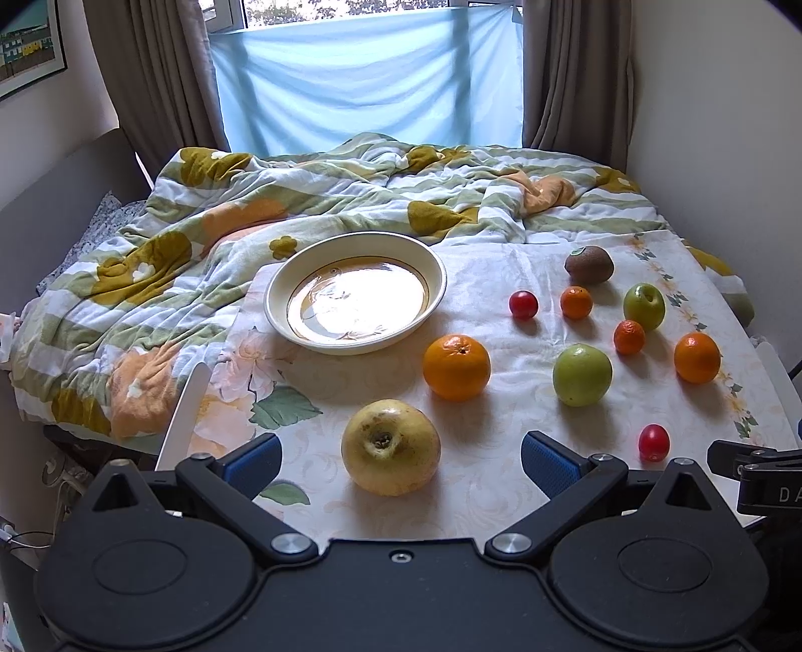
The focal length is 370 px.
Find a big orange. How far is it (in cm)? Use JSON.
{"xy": [455, 360], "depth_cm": 29.9}
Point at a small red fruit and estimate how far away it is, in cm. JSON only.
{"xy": [652, 442], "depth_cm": 25.3}
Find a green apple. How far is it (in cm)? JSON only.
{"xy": [583, 370], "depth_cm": 28.3}
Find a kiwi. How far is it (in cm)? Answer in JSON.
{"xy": [589, 266], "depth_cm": 39.6}
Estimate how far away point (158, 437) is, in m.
0.604
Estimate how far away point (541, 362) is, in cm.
34.3
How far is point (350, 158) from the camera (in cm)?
115.5
